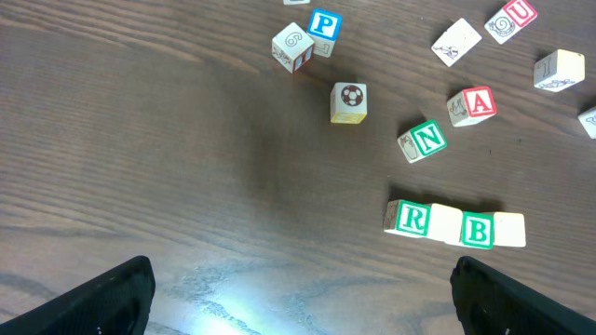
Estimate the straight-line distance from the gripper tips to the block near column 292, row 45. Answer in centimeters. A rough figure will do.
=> 25 centimetres
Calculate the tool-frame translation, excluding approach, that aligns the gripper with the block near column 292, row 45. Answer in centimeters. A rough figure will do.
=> left 1 centimetre / up 5 centimetres
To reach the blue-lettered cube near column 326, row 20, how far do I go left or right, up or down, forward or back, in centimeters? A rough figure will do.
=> right 3 centimetres / up 7 centimetres / forward 26 centimetres
